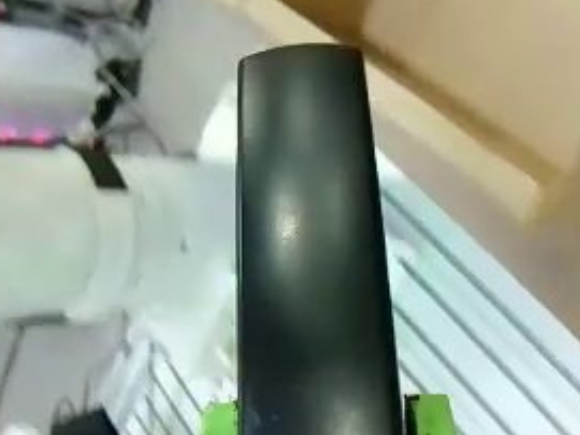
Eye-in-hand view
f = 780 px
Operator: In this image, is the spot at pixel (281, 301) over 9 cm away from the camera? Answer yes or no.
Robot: yes
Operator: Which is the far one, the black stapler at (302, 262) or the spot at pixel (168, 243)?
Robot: spot at pixel (168, 243)
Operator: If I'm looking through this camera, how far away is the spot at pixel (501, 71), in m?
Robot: 0.355
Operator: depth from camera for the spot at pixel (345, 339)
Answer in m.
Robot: 0.132
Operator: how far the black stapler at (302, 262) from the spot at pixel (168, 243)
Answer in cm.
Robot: 39.5
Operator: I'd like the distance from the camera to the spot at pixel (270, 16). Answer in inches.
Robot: 13.5
